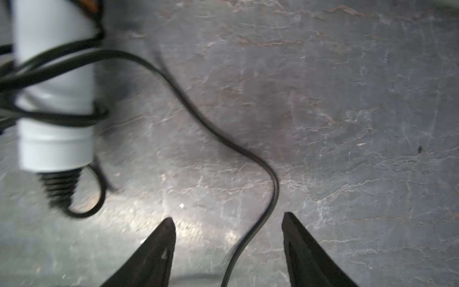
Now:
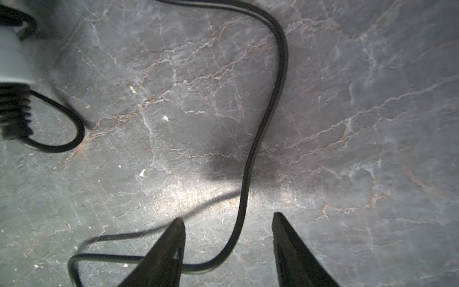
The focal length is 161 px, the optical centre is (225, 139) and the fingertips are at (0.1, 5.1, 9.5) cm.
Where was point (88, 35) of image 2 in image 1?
[143, 127]
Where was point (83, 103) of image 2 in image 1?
[114, 170]
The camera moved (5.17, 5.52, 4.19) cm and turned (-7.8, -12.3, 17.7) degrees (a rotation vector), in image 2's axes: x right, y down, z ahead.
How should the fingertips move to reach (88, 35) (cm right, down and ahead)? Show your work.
Match in image 1: (143, 127)
Lens distortion: small
With the camera's turn undone = (143, 127) rotated by (7.8, 12.3, -17.7) degrees = (179, 126)
Parallax in x = 179 − 88 = 91 px
Pixels from centre = 179 − 225 = -46 px
Depth = (focal length × move right − pixels from centre × move ahead) / parallax = (161 × 5.17 − (-46) × 4.19) / 91 = (832.37 − (-192.74)) / 91 = 1025.11 / 91 = 11.3 cm
Right of the camera ≈ -9.7 cm
Down from the camera ≈ -6.8 cm
Offset = (right, down, depth) − fingertips = (-9.7, -6.8, 11.3) − (0.1, 5.1, 9.5) = (-9.8, -11.9, 1.8) cm
Would the fingertips close on that exact spot? no
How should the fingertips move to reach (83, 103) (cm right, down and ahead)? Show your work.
Match in image 1: (114, 170)
Lens distortion: small
With the camera's turn undone = (114, 170) rotated by (7.8, 12.3, -17.7) degrees = (170, 169)
Parallax in x = 170 − 83 = 87 px
Pixels from centre = 170 − 225 = -55 px
Depth = (focal length × move right − pixels from centre × move ahead) / parallax = (161 × 5.17 − (-55) × 4.19) / 87 = (832.37 − (-230.45)) / 87 = 1062.82 / 87 = 12.2 cm
Right of the camera ≈ -10.9 cm
Down from the camera ≈ -2.5 cm
Offset = (right, down, depth) − fingertips = (-10.9, -2.5, 12.2) − (0.1, 5.1, 9.5) = (-11.0, -7.6, 2.7) cm
Would the fingertips close on that exact spot? no
